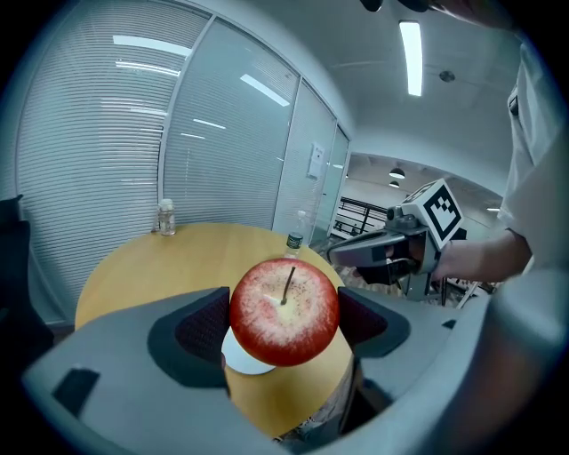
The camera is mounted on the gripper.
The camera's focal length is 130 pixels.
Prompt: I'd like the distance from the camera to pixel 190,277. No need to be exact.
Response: 0.36 m

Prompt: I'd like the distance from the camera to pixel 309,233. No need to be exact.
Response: 2.39 m

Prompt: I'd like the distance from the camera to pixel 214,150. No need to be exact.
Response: 0.79 m

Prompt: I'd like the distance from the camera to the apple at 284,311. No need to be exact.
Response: 0.06 m

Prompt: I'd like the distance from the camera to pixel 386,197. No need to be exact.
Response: 4.28 m

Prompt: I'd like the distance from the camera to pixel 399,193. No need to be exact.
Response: 4.05 m

